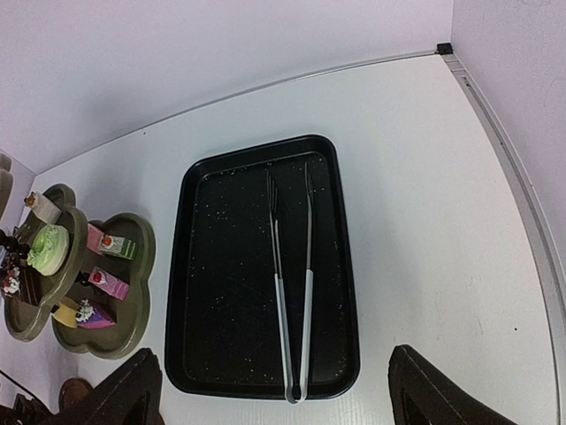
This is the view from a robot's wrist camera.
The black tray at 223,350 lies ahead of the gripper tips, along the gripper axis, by 179 millimetres.
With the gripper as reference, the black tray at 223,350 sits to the left.
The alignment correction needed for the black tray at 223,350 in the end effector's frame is 64 millimetres to the left and 221 millimetres down.
